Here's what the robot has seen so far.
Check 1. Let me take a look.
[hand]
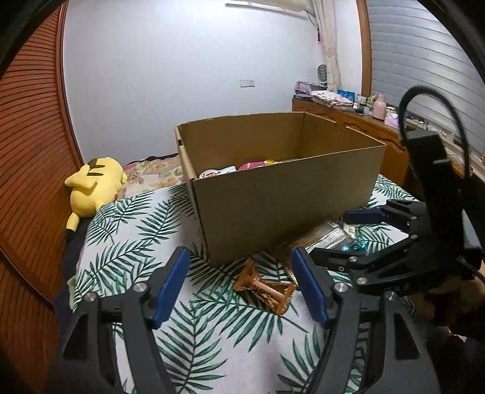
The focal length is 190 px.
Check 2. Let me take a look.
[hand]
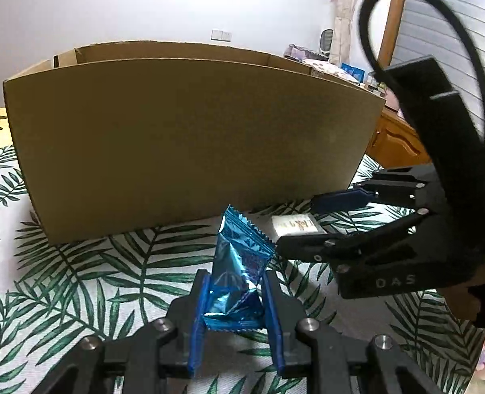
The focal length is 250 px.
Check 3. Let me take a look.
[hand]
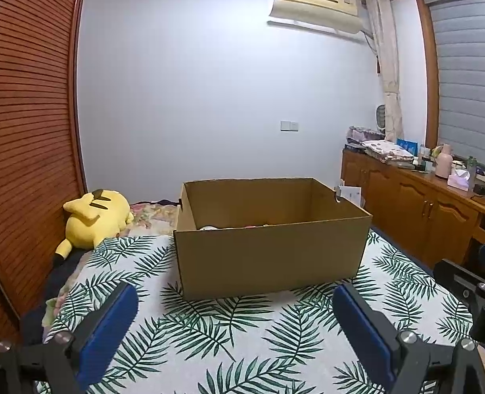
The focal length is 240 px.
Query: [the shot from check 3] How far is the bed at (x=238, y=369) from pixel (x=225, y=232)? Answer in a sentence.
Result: Measured in 3D, the distance from the bed at (x=238, y=369) to pixel (x=225, y=232) is 17.5 cm.
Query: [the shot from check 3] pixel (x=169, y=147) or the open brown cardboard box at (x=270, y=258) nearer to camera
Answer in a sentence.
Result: Between the open brown cardboard box at (x=270, y=258) and pixel (x=169, y=147), the nearer to the camera turns out to be the open brown cardboard box at (x=270, y=258).
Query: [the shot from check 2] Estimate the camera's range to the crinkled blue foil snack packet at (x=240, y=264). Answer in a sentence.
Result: The distance between the camera and the crinkled blue foil snack packet at (x=240, y=264) comes out to 11.1 cm.
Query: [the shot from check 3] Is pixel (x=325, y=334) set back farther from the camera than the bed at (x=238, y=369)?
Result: yes
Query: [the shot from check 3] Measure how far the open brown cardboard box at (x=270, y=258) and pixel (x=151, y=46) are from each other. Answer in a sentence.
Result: The real-world distance between the open brown cardboard box at (x=270, y=258) and pixel (x=151, y=46) is approximately 209.3 cm.
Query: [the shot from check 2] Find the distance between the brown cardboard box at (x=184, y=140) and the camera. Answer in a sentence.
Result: The image puts the brown cardboard box at (x=184, y=140) at a depth of 14.5 cm.
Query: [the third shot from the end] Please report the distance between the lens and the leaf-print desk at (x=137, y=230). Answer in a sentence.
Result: The z-distance from the camera to the leaf-print desk at (x=137, y=230) is 27.1 cm.
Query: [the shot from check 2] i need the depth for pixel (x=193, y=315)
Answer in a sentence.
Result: The camera sees pixel (x=193, y=315) at a depth of 8.3 cm.
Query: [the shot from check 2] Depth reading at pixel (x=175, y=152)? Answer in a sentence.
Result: The image puts pixel (x=175, y=152) at a depth of 14.7 cm.
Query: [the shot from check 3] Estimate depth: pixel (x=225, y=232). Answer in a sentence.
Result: Pixel (x=225, y=232) appears at a camera distance of 31.1 cm.
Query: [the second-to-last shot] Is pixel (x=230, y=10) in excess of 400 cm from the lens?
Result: no
